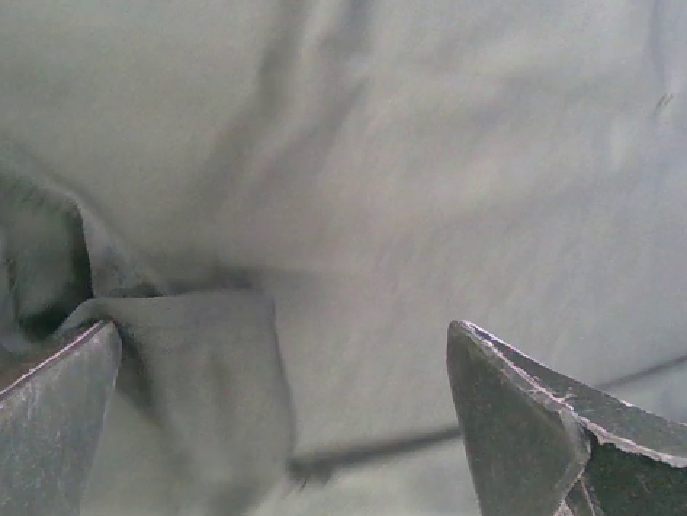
Query: Camera distance of the point at [211, 201] in cm?
Result: 15.9
Query: Quick one: the point at [468, 55] nearer the lens than the point at [254, 103]?
Result: Nope
Query: The point at [324, 185] — depth in cm?
Result: 17.5
Query: please estimate depth for the point at [458, 483]
Use cm.
Result: 24.9
